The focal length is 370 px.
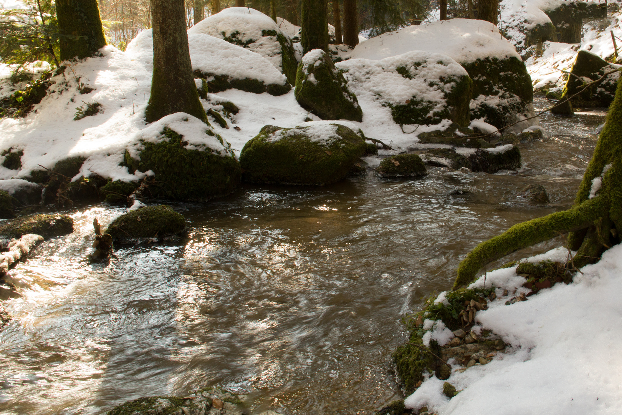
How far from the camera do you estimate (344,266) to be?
4.58 m

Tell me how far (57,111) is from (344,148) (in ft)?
24.4

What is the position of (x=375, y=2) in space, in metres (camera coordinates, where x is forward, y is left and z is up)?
(16.94, -2.92, 9.32)

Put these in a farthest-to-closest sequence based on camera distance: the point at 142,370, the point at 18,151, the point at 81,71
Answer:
the point at 81,71
the point at 18,151
the point at 142,370

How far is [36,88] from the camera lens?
9.98 meters

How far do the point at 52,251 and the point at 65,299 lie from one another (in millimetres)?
1673

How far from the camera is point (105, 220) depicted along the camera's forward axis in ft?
21.5

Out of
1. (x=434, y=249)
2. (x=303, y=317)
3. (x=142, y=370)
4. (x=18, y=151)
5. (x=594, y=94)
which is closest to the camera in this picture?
(x=142, y=370)

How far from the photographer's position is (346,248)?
510 cm

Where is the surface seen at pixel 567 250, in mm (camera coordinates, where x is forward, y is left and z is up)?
(2682, -1843, -311)

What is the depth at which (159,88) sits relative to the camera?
838 centimetres

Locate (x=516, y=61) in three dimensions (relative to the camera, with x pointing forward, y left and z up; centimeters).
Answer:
(1320, -729, 516)

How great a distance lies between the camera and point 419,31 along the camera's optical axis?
52.9 ft

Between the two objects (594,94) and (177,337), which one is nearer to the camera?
(177,337)

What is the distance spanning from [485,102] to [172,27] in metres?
10.2

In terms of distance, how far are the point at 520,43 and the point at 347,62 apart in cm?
2644

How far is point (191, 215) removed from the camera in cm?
681

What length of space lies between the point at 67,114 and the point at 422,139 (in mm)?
9653

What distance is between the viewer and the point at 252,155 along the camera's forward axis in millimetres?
8539

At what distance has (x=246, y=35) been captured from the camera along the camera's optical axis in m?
15.3

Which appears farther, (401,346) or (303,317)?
(303,317)

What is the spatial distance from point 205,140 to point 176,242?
276 centimetres

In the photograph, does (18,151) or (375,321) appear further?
(18,151)
